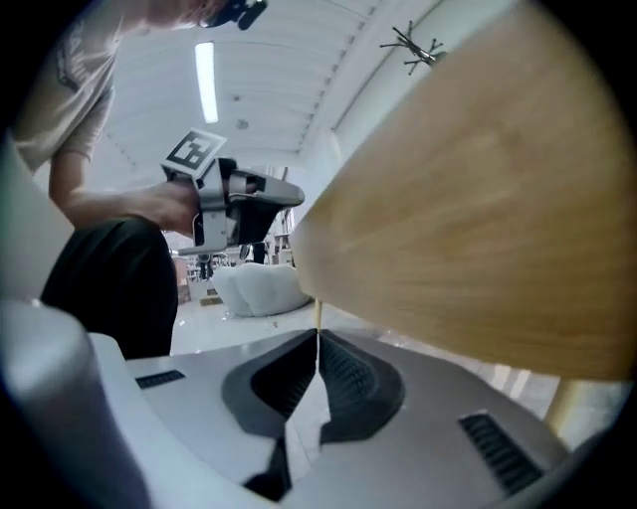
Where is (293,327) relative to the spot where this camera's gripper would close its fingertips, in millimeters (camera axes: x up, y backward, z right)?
(-393, -781, -165)

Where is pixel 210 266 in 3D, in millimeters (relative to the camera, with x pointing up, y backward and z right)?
(-279, -3554, -2985)

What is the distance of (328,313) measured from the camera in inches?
43.88

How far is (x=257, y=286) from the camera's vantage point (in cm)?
103.7

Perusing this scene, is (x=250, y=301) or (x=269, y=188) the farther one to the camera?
(x=250, y=301)

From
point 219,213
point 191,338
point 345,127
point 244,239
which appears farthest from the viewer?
point 345,127

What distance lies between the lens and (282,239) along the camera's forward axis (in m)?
2.999

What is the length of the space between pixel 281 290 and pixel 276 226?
5.683 metres

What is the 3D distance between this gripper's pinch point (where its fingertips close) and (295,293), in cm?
115.4

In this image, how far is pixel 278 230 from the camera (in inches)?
249.65

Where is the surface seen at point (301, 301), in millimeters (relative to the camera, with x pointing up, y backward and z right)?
(-404, -1307, -174)

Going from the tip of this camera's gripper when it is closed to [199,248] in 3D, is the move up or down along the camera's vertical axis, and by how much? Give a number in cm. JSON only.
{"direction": "up", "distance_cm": 6.3}

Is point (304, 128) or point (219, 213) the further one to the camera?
point (304, 128)

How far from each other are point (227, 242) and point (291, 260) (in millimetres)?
3057

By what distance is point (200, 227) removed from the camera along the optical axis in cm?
15.7

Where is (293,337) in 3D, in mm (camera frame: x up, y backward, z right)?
(-55, -95, -19)

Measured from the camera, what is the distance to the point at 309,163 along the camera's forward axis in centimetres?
273.2

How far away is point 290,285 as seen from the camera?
116.3 cm

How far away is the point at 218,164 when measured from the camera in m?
0.137

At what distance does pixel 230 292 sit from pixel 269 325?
0.420 metres

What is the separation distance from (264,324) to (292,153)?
344.3cm

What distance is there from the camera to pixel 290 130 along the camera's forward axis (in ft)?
7.756

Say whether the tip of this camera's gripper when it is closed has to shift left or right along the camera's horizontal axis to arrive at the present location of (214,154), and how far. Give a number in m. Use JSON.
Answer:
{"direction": "left", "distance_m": 0.116}

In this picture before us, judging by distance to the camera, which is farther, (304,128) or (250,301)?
(304,128)

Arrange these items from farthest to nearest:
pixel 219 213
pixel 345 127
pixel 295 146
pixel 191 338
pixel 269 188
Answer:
pixel 295 146 > pixel 345 127 > pixel 191 338 > pixel 269 188 > pixel 219 213

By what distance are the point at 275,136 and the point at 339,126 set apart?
1.310m

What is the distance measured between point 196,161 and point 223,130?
10.661 feet
